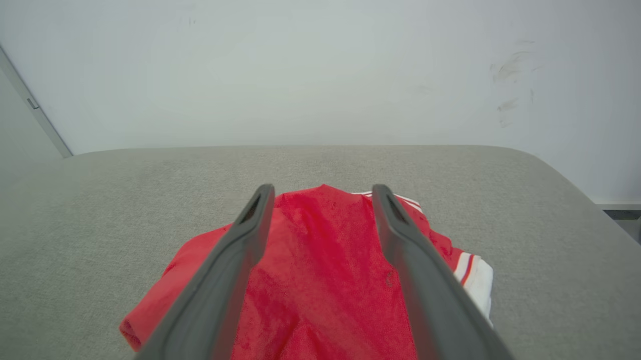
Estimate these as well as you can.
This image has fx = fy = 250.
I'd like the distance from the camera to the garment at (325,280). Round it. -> ~21 cm.
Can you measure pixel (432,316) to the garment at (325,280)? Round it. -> ~16 cm.
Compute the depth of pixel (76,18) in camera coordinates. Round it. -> ~60 cm.
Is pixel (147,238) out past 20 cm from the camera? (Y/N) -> Y.
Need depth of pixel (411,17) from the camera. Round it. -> ~52 cm.
